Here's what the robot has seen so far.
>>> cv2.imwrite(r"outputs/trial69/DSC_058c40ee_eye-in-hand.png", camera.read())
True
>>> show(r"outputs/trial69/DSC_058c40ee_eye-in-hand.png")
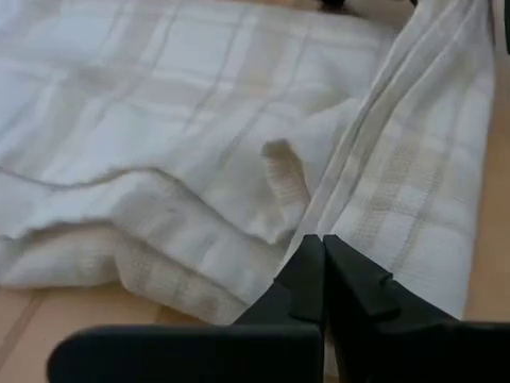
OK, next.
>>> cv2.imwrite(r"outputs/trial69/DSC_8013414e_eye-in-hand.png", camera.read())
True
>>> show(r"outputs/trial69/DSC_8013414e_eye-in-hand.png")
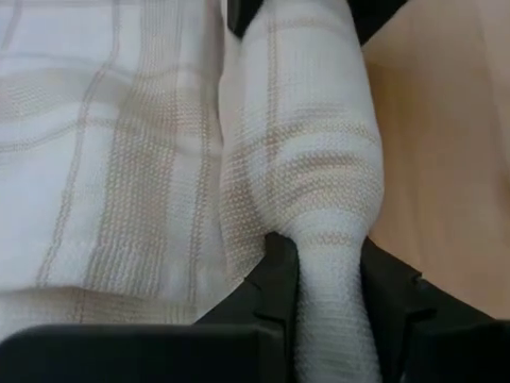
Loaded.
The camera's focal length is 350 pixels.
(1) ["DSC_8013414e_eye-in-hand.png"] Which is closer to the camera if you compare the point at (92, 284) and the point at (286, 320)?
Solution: Comparing how far the point at (92, 284) and the point at (286, 320) are from the camera, the nearer is the point at (286, 320).
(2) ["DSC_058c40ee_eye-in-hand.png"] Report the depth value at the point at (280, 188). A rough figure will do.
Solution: In camera coordinates, the point at (280, 188) has a depth of 5 inches.
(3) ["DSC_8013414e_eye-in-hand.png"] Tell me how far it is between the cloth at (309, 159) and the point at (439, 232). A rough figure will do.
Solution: The vector from the cloth at (309, 159) to the point at (439, 232) has a length of 3 inches.
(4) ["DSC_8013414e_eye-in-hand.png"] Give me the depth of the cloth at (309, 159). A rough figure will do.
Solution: The scene depth at the cloth at (309, 159) is 4 inches.
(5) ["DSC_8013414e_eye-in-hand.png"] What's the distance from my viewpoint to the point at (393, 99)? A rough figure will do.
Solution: Seen from the camera, the point at (393, 99) lies at a depth of 6 inches.
